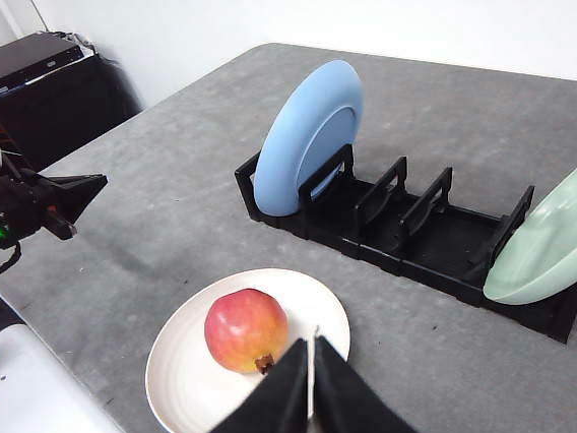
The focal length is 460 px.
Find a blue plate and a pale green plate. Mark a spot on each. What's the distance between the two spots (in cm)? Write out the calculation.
Blue plate: pixel (317, 121), depth: about 47.9 cm
Pale green plate: pixel (575, 229), depth: about 42.9 cm
Gap across the image: about 26.4 cm
Depth gap = 47.9 - 42.9 = 5.0 cm
Distance = sqrt(gap across the image^2 + depth gap^2) = sqrt(26.4^2 + 5.0^2) = 26.9 cm
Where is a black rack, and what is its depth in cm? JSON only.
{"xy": [430, 241], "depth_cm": 52.7}
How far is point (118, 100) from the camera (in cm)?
167.7
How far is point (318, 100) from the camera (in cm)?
47.0
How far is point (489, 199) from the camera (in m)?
0.57
